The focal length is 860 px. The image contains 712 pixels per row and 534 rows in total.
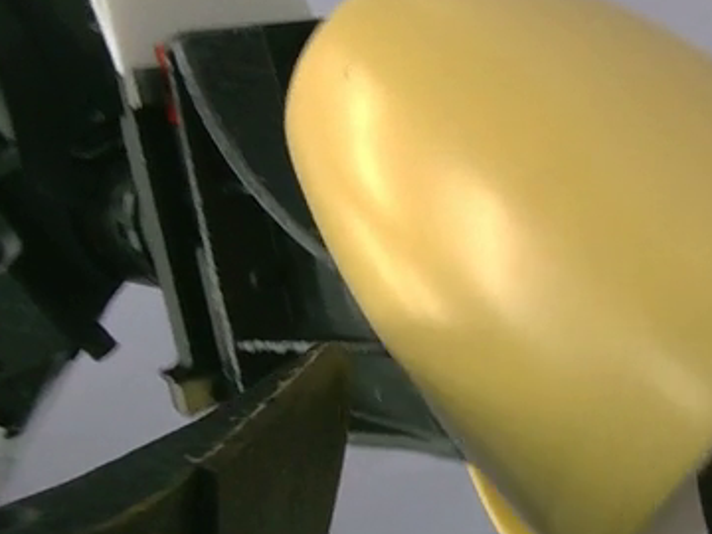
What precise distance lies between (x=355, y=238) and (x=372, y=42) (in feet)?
0.107

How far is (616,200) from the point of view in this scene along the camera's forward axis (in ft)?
0.352

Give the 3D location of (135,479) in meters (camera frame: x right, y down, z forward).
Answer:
(-0.022, 0.022, 0.093)

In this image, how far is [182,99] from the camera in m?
0.212

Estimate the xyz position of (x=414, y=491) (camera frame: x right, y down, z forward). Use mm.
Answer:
(56, 207, 798)

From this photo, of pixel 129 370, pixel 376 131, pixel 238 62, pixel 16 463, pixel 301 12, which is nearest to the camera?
pixel 376 131

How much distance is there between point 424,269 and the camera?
121 mm

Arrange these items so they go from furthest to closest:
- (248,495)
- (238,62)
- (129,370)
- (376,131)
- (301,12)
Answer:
(129,370) → (301,12) → (238,62) → (376,131) → (248,495)

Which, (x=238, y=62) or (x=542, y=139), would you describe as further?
(x=238, y=62)

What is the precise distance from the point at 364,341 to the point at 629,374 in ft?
0.343

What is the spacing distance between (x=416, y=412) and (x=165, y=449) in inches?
3.76

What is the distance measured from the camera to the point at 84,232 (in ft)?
1.004

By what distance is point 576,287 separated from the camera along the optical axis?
106 mm

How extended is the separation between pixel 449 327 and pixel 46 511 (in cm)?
5.4

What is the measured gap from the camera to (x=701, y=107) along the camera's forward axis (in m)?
0.113

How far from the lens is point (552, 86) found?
0.393ft

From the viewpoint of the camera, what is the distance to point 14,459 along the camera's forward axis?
361 millimetres

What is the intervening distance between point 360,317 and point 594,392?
102 millimetres

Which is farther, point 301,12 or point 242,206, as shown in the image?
point 301,12

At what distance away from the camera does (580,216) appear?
4.27 inches

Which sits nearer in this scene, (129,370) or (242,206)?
(242,206)

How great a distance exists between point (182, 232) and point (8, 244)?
3.81 inches

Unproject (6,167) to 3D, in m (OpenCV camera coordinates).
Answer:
(-0.108, -0.032, 0.296)
